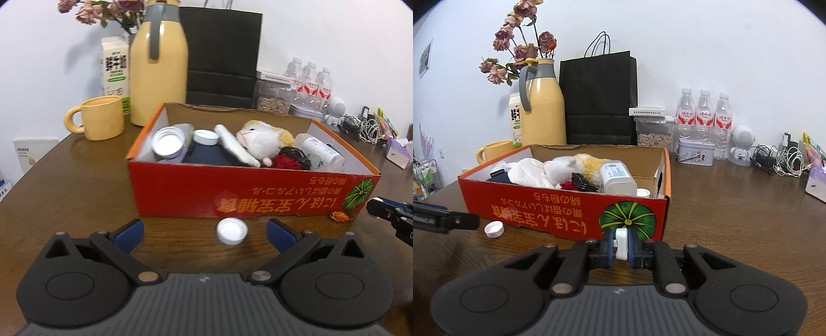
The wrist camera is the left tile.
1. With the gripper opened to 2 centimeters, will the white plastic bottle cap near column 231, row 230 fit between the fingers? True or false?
false
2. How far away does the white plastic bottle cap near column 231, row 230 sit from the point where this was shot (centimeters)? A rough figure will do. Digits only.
18
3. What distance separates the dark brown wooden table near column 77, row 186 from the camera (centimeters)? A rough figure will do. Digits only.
23
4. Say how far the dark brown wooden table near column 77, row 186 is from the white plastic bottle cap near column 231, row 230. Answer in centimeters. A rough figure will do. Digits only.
22
